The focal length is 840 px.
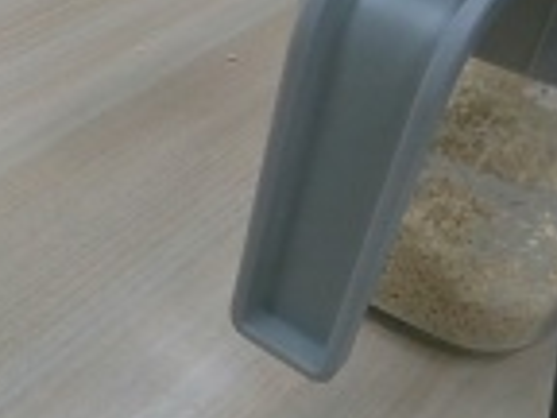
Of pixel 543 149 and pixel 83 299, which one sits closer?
pixel 543 149

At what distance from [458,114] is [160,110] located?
0.105 metres

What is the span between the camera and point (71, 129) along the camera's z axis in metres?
0.225

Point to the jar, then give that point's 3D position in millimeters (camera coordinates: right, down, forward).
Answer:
[500, 210], at (40, 1, 162)

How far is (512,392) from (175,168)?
98 mm

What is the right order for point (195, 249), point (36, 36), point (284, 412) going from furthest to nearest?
point (36, 36)
point (195, 249)
point (284, 412)

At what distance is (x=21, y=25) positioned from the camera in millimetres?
256

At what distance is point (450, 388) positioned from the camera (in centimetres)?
18.1

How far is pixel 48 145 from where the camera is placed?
0.717 ft

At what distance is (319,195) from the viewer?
0.134 metres

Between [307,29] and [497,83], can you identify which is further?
[497,83]

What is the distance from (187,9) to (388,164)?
16.6 centimetres

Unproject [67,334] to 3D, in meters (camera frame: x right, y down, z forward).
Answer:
(-0.046, 0.027, 0.176)

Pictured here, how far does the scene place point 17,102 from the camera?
230mm

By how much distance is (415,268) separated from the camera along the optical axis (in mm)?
176

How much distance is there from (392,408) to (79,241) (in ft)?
0.266

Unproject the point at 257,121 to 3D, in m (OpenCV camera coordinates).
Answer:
(-0.007, -0.024, 0.238)

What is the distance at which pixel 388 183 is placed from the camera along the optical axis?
0.123 metres
